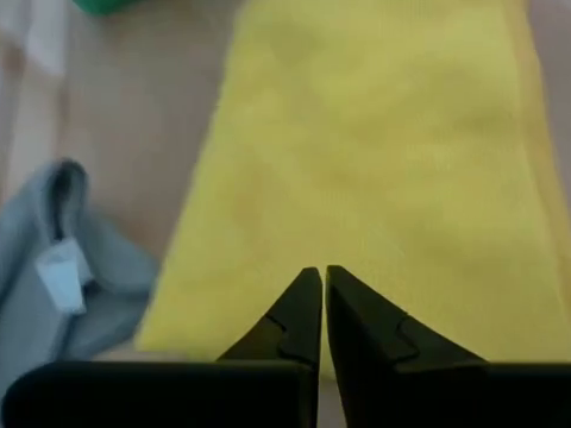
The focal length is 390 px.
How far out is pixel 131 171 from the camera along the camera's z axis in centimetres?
21.9

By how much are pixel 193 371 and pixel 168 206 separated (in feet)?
0.567

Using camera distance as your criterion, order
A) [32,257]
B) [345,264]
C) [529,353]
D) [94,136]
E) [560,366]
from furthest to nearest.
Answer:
[94,136] > [32,257] > [345,264] > [529,353] > [560,366]

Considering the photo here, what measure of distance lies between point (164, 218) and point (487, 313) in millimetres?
148

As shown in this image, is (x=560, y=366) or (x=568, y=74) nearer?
(x=560, y=366)

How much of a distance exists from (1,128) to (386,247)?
11.82 inches

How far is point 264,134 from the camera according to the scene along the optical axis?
0.180m

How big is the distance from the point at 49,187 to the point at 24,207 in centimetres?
3.6

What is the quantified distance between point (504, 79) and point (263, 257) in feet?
0.401

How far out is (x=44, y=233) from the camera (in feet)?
0.571

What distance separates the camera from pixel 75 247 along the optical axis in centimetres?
16.8

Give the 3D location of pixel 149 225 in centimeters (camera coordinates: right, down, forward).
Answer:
(-7.0, 0.6, 19.6)

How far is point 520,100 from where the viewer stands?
0.154 m

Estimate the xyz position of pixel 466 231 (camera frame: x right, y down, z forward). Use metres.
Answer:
(0.063, 0.006, 0.134)

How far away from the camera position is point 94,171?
0.229 metres

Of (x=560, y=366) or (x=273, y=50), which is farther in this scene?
(x=273, y=50)

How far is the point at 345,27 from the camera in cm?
19.3

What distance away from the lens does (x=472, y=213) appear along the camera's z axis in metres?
0.136

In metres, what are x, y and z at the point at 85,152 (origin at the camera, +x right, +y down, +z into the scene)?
(-0.127, -0.039, 0.241)

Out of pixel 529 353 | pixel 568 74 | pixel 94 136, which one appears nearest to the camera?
pixel 529 353

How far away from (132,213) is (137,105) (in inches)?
3.32

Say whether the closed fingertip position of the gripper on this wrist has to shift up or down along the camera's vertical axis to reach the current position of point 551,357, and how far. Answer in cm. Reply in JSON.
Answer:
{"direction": "down", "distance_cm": 2.3}

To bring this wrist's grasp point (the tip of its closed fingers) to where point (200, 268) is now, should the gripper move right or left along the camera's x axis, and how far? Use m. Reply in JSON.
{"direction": "left", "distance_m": 0.043}

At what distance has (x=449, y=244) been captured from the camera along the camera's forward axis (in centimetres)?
13.4

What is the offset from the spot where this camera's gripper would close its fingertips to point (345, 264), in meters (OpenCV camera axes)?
(0.013, -0.001, 0.032)

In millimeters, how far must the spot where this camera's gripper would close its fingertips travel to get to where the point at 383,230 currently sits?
46
